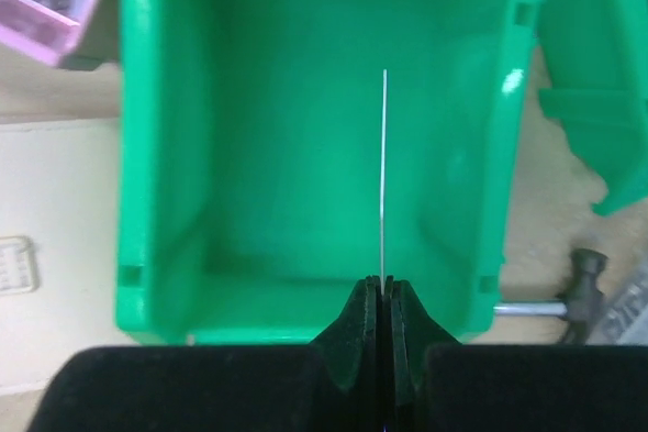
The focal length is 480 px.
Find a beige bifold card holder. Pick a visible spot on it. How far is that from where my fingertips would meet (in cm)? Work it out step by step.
Where the fingertips would meet: at (384, 298), depth ≈ 14.6 cm
Beige bifold card holder: at (19, 180), depth ≈ 17.1 cm
Forward = object depth − fingertip depth = 17.1 − 14.6 = 2.5 cm
Right of the fingertips ≈ -13.3 cm
Down from the fingertips ≈ -3.6 cm
Total distance = √(forward² + right² + down²) = √(2.5² + (-13.3)² + (-3.6)²) = 14.0 cm
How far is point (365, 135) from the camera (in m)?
0.22
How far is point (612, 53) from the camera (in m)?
0.17
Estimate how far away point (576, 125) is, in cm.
22.6
